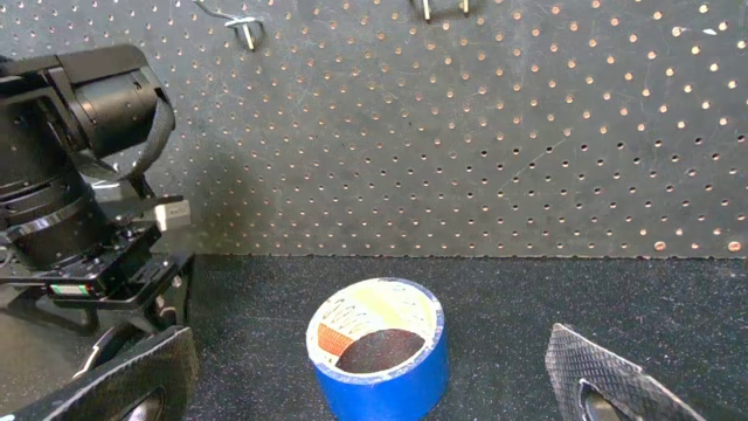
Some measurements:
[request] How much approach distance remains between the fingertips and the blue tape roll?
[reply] 7 centimetres
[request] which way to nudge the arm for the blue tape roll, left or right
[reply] right
